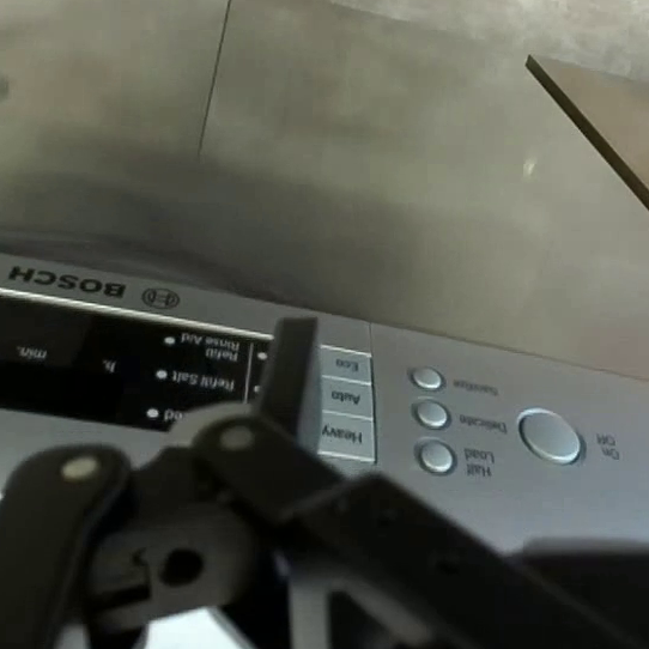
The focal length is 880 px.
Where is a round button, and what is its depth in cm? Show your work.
Position in the image: (551, 438)
Edge pixels: (526, 413), (573, 461)
Size in the image = √((573 − 526)² + (461 − 413)²) = 67 px
Actual size ≈ 2.1 cm
Depth = focal length × actual size / size in the image = 880 × 2.1 / 67 = 27.6 cm
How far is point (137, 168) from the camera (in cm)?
41.9
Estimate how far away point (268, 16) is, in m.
0.799
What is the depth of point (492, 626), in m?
0.075
